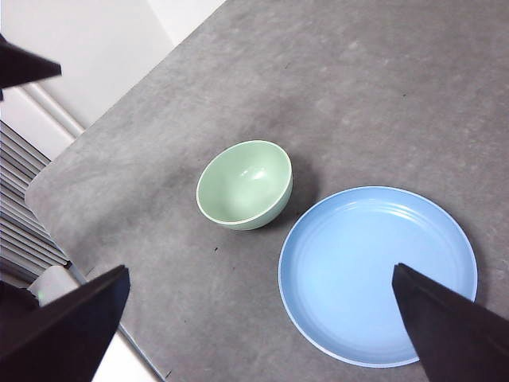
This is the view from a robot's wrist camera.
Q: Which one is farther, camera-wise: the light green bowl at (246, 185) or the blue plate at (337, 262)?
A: the light green bowl
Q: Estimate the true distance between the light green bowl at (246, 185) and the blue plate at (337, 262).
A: 18.5cm
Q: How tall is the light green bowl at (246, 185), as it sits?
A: 5.4cm
